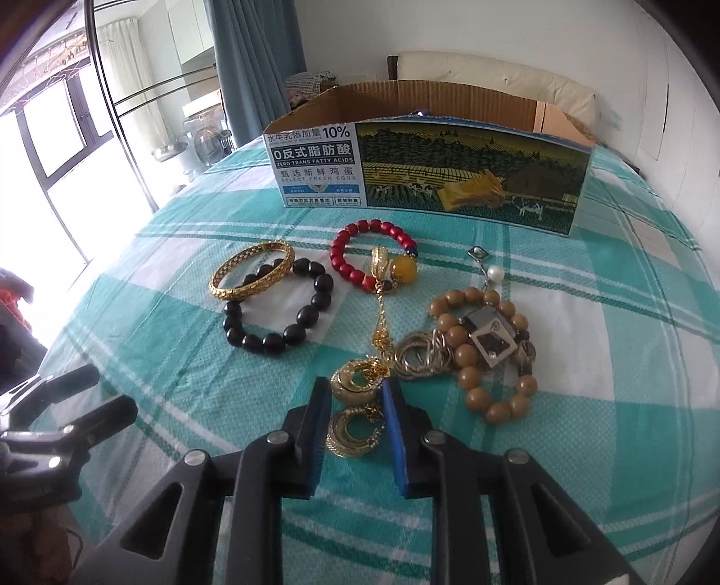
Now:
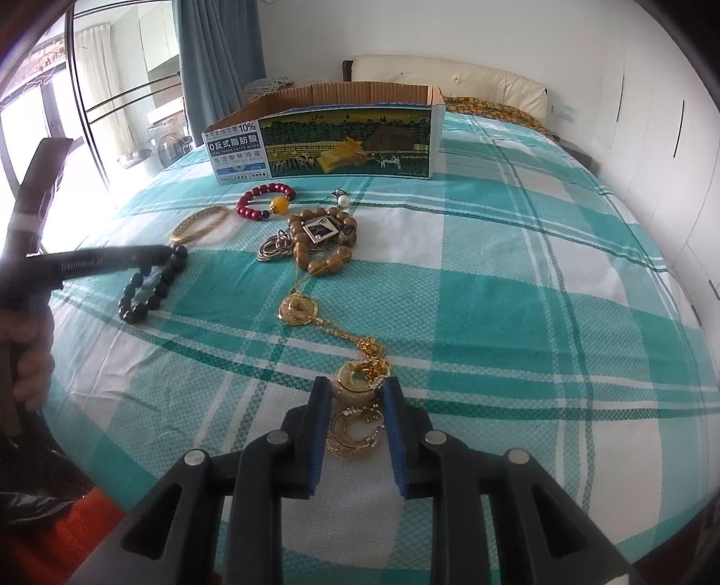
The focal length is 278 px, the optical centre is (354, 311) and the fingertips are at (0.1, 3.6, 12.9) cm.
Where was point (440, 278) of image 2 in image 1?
[616, 415]
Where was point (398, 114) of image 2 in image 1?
[555, 153]
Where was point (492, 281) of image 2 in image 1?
[651, 411]
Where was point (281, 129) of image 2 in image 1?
[392, 142]
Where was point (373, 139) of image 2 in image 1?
[517, 178]
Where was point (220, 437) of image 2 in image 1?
out of view
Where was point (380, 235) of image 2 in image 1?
[554, 344]
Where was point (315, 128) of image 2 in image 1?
[443, 148]
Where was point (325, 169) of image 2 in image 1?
[447, 206]
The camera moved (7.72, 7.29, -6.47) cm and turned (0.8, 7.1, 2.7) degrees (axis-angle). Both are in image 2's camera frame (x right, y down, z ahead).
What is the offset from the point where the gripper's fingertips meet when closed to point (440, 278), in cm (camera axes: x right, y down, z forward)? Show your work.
In image 1: (616, 415)
Lens distortion: too large to triangulate
Depth by eye ~ 17.2 cm
Right of the camera ~ 5.5 cm
Down from the camera ~ -2.1 cm
Offset = (right, down, depth) - fingertips = (5.5, -2.1, 17.2) - (0.1, 3.6, 12.9) = (5.4, -5.7, 4.3) cm
Is that point where the fingertips would close? no
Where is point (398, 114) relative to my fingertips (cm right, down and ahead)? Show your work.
In image 1: (555, 153)
Lens distortion: too large to triangulate
Depth by eye ~ 21.6 cm
Right of the camera ~ 4.2 cm
Down from the camera ~ -19.0 cm
Offset = (right, down, depth) - fingertips = (4.2, -19.0, 21.6) - (0.1, 3.6, 12.9) = (4.1, -22.6, 8.7) cm
Is that point where the fingertips would close? no
